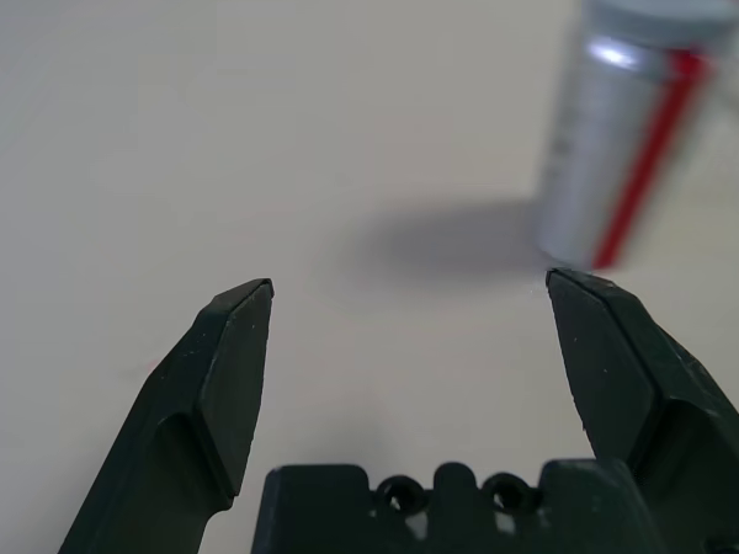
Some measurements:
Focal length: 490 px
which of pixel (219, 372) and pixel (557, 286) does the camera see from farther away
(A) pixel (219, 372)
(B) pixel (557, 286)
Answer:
B
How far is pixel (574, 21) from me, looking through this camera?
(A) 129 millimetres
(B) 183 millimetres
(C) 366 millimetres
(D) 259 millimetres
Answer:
C
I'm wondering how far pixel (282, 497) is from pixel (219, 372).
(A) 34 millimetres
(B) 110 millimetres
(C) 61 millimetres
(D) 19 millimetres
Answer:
A
